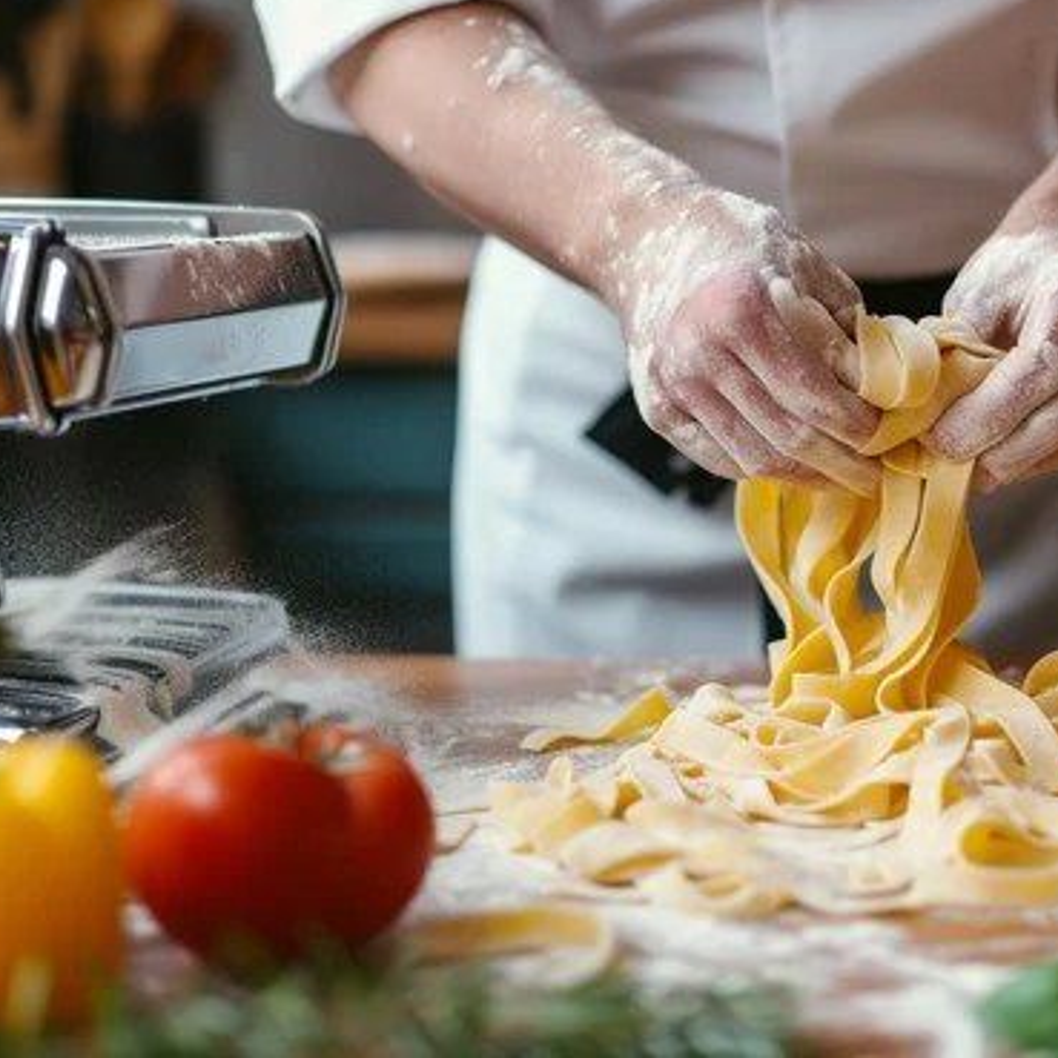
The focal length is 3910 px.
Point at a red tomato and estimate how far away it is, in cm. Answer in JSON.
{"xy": [279, 841], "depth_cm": 113.1}
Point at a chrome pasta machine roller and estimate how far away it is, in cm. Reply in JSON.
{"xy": [58, 348], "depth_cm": 120.8}
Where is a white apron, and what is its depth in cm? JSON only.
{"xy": [695, 563], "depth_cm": 165.5}
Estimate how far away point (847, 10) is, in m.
1.59
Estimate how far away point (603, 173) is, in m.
1.40
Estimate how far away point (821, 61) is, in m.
1.60
